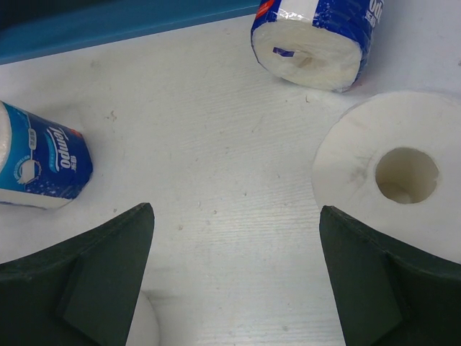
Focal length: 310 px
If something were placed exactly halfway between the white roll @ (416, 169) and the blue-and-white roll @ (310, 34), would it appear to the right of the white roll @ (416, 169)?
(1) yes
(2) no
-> (2)
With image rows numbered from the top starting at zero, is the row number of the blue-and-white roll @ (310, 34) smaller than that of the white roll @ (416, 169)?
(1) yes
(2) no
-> (1)
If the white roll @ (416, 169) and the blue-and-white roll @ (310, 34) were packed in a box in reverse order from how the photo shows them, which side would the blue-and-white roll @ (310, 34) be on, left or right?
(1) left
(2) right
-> (2)
